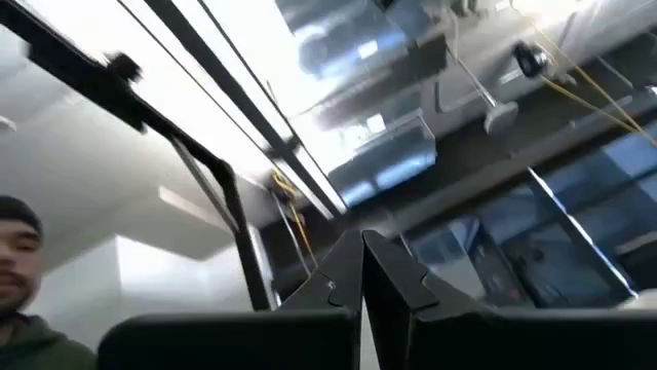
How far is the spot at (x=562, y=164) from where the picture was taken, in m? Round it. Approximately 3.2 m.
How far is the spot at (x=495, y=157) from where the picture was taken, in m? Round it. Approximately 3.3 m.
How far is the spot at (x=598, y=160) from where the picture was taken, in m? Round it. Approximately 3.1 m.
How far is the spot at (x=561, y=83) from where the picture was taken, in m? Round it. Approximately 3.4 m.
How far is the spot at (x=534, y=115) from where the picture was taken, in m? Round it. Approximately 3.4 m.
